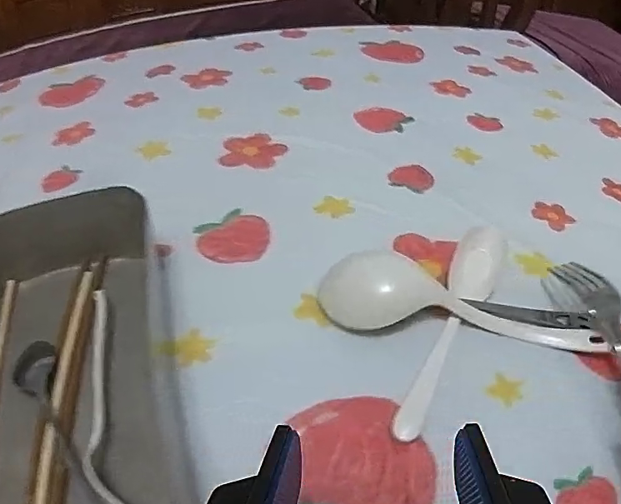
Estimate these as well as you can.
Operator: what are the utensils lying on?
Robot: a table with a fruit-and-flower print cloth
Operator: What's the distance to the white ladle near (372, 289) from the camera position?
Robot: Roughly 27.5 cm from the viewpoint.
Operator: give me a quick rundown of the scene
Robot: A grey tray on the left holds some long thin sticks and a couple of other utensils. To the right, two white spoons lie crossed near a fork and another metal utensil. Dark gripper fingertips show at the bottom edge.
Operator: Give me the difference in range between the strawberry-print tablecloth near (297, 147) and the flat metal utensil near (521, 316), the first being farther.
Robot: Around 14.0 cm, I think.
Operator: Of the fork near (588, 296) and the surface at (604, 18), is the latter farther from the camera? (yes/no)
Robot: Yes
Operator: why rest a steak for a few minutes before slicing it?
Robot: Resting helps the meat hold on to more of its juices when it's cut.
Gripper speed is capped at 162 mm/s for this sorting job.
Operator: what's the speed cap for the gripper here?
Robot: The gripper speed is capped at 162 mm/s.
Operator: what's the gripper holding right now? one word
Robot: nothing
